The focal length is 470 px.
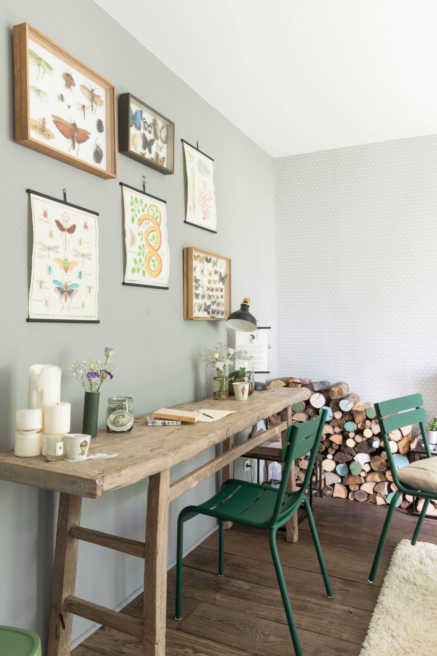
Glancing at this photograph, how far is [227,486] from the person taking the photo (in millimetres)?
2209

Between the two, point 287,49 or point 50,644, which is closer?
point 50,644

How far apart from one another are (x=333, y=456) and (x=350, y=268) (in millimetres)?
1444

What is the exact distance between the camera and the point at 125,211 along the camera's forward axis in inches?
81.5

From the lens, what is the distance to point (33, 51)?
156 centimetres

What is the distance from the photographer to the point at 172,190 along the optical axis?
8.07 feet

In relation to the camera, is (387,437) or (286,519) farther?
(387,437)

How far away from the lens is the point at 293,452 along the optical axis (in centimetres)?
169

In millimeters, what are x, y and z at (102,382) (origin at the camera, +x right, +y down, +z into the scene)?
(-478, 226, 1931)

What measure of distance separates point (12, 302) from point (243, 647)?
1.53 metres

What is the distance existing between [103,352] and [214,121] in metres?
1.77

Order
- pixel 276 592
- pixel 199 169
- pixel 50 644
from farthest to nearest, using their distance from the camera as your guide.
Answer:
pixel 199 169 > pixel 276 592 > pixel 50 644

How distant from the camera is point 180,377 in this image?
2.52m

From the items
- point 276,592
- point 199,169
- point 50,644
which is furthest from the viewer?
point 199,169

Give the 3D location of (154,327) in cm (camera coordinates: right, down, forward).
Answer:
(-31, 0, 229)

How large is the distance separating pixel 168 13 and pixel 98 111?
1.95 feet

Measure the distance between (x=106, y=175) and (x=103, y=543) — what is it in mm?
1389

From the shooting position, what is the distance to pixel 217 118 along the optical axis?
9.75 ft

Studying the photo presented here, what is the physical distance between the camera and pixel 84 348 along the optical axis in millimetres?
1852

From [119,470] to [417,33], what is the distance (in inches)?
93.1

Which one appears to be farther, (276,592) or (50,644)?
(276,592)

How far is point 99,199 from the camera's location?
1929 mm

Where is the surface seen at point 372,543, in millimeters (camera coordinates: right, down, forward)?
(873, 1222, 2646)
